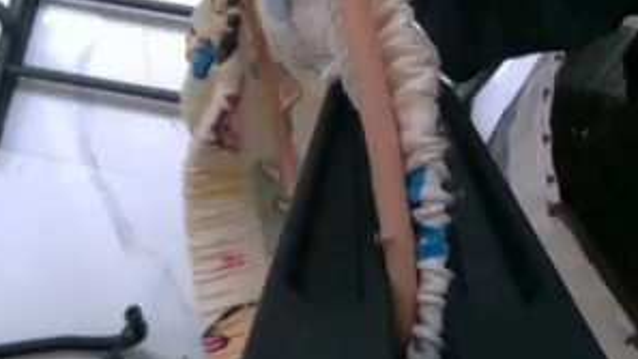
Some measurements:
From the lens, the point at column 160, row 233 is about 1048 mm away.
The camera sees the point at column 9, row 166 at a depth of 1048 mm.
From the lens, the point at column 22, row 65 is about 1074 mm away.
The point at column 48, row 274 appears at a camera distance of 1035 mm.
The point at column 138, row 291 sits 1038 mm from the camera.
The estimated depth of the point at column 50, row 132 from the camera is 1048 mm.
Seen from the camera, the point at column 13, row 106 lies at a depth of 1068 mm.
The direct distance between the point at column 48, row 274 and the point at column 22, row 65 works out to 325 mm.
